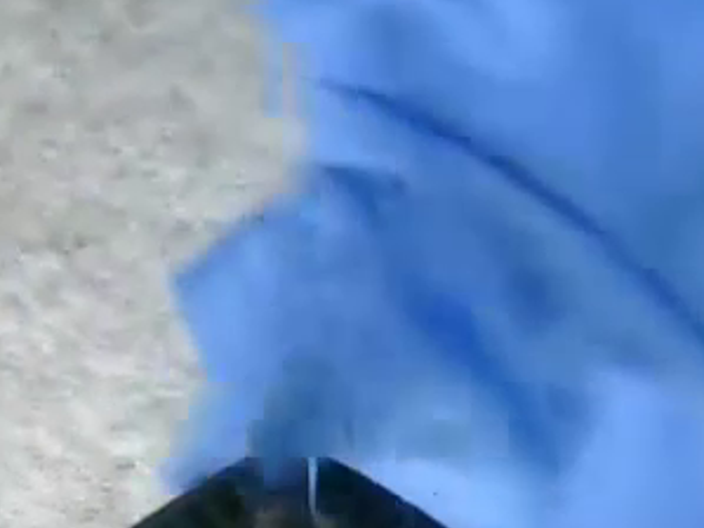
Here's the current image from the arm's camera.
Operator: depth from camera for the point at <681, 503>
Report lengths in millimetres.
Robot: 169
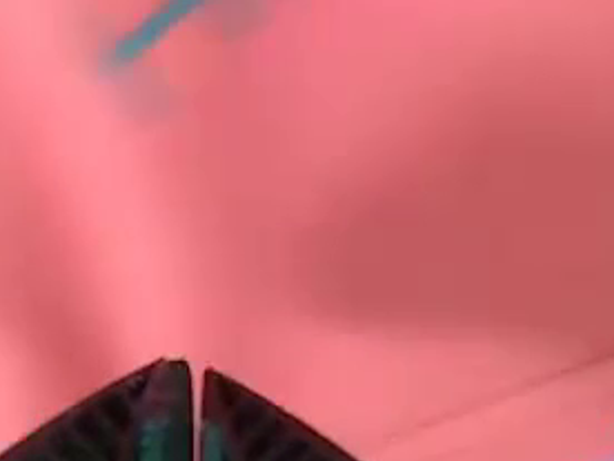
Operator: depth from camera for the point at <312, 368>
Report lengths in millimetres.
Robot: 151
